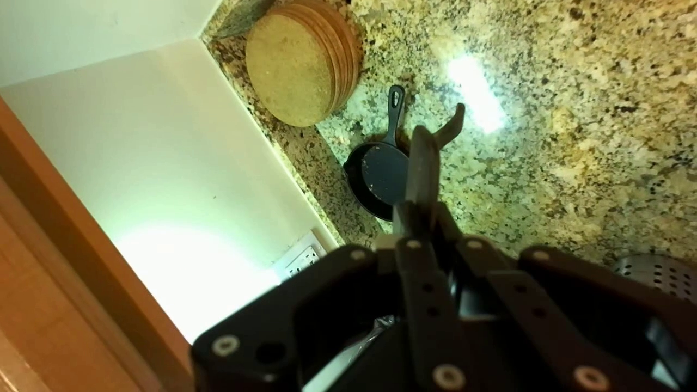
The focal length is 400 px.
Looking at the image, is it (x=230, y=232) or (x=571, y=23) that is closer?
(x=571, y=23)

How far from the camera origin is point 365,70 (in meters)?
0.651

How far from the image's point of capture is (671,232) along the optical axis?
0.504 meters

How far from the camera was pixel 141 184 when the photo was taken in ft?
1.939

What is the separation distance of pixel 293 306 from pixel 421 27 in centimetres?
54.8

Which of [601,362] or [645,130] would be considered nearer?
[601,362]

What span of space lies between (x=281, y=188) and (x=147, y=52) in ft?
1.025

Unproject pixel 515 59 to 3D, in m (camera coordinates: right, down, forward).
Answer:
(0.210, -0.176, 0.511)

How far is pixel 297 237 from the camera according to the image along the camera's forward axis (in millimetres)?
758

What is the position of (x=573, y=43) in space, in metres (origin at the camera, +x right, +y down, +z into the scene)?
(0.259, -0.179, 0.467)

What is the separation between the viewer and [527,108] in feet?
1.742

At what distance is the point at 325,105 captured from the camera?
638mm

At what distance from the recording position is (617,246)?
55.1 cm

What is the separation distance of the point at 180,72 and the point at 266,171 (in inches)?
8.69

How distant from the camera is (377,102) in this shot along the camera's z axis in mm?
667

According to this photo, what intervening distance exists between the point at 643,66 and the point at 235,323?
522 mm

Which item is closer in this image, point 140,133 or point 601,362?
point 601,362
